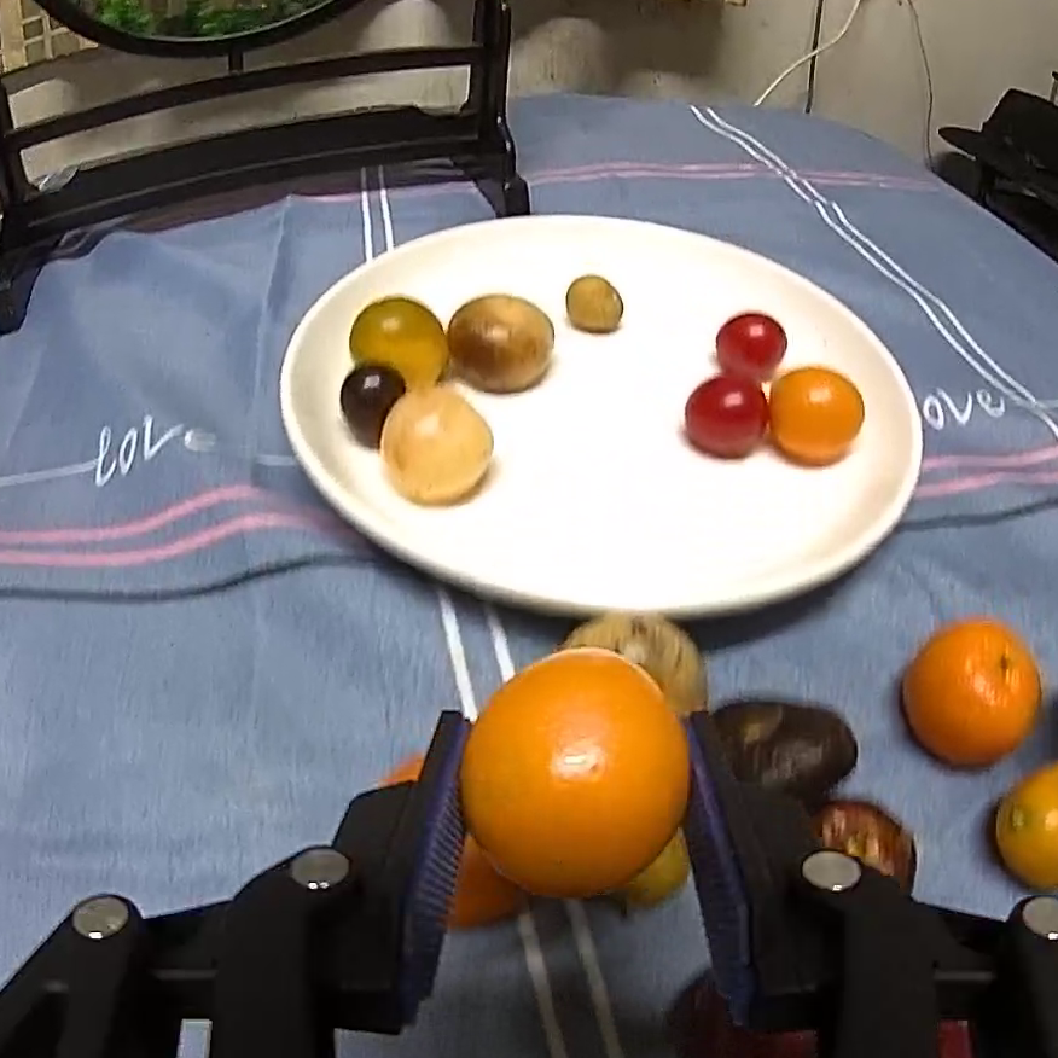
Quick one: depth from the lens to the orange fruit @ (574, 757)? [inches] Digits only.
3.9

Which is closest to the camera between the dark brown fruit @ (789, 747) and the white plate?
dark brown fruit

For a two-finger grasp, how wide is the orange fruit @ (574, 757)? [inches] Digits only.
1.3

